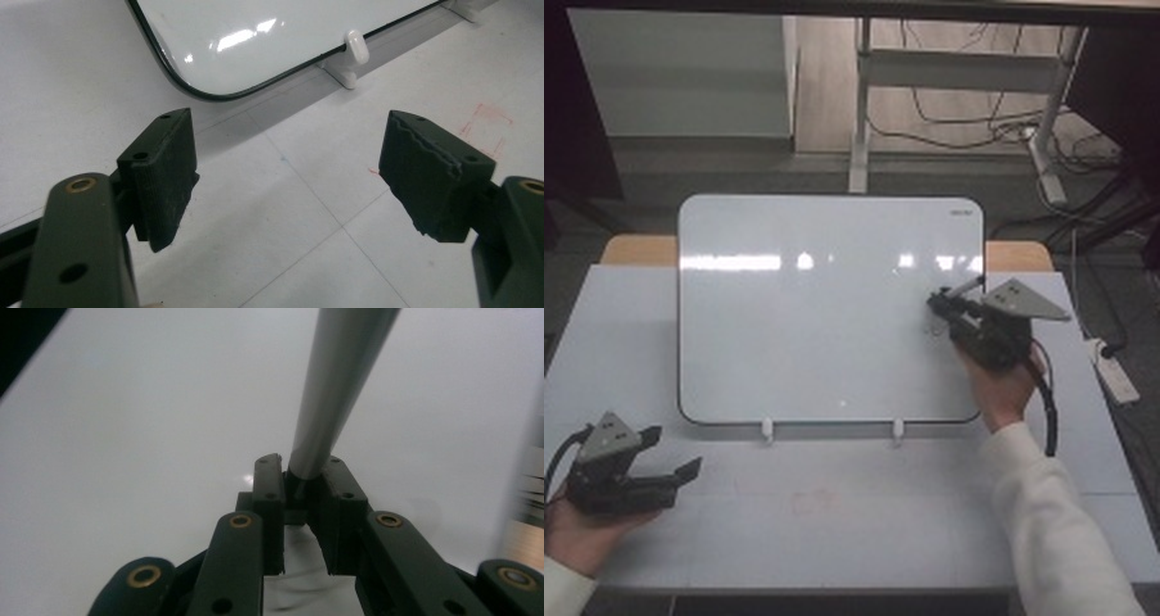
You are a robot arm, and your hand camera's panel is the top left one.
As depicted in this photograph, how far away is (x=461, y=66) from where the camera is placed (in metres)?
0.23

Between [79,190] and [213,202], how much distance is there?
0.08m

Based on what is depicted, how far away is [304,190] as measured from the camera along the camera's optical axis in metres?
0.15

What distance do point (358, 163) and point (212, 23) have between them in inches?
4.41

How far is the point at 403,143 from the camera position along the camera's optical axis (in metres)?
0.09

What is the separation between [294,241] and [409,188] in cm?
6.7

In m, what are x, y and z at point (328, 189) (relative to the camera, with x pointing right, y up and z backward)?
(0.032, -0.020, -0.157)

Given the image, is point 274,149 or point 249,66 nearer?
point 249,66

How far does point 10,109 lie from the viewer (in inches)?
6.48

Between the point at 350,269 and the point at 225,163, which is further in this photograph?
the point at 225,163

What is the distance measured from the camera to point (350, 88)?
0.20m

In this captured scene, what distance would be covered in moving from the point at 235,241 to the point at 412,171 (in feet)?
0.29

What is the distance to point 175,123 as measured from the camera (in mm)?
92

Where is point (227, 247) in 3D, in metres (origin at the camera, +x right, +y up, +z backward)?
(-0.021, -0.045, -0.134)

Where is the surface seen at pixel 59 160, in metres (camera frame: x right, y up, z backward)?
(-0.115, -0.004, -0.150)

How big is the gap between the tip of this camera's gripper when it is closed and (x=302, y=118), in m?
0.08

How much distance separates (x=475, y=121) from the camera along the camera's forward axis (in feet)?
0.65

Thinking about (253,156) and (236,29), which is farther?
(253,156)

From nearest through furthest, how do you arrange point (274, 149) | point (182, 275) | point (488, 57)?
point (182, 275)
point (274, 149)
point (488, 57)

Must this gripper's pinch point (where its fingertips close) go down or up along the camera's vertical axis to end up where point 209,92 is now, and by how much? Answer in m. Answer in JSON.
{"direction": "up", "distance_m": 0.026}

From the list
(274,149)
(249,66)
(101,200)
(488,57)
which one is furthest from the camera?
(488,57)

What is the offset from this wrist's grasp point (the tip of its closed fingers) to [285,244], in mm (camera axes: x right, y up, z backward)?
(2, -49, -30)

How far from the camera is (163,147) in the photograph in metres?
0.08

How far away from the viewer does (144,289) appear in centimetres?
12.1

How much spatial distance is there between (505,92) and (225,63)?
0.22 m

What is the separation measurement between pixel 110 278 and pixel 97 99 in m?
0.16

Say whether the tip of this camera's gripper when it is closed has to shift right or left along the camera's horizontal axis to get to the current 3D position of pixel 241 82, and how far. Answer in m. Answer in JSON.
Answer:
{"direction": "left", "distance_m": 0.021}
